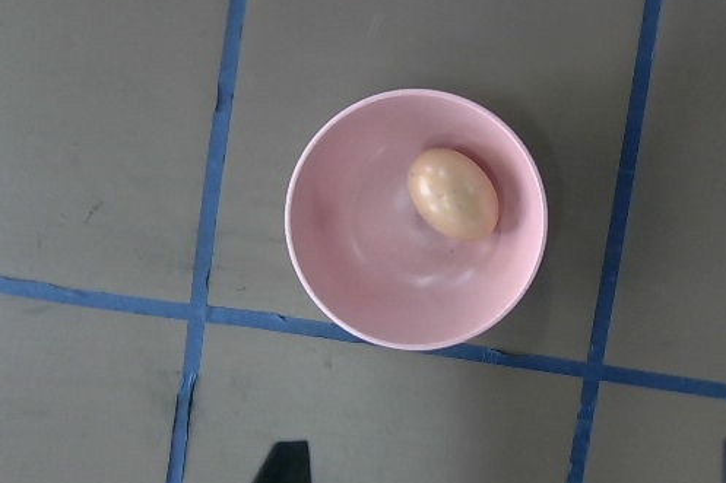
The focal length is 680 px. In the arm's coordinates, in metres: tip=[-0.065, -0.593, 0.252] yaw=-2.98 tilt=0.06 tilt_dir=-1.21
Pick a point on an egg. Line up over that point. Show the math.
Egg: pixel (453, 197)
Where the gripper would land: (487, 304)
Offset right in the image: about -0.018 m
Offset up in the image: about 0.057 m
Image right, in the arm's axes = (cos(yaw), sin(yaw)) = (cos(-2.98), sin(-2.98)) = (-0.987, -0.161)
Image up, in the arm's axes = (-sin(yaw), cos(yaw)) = (0.161, -0.987)
Move = offset right * image right + offset up * image up = -0.018 * (-0.987, -0.161) + 0.057 * (0.161, -0.987) = (0.027, -0.053) m
Target = tip + move = (-0.065, -0.593) + (0.027, -0.053) = (-0.038, -0.646) m
Length of the move = sqrt(0.027^2 + (-0.053)^2) = 0.059 m
Already lined up (within 0.02 m)? 0.059 >= 0.02, so no
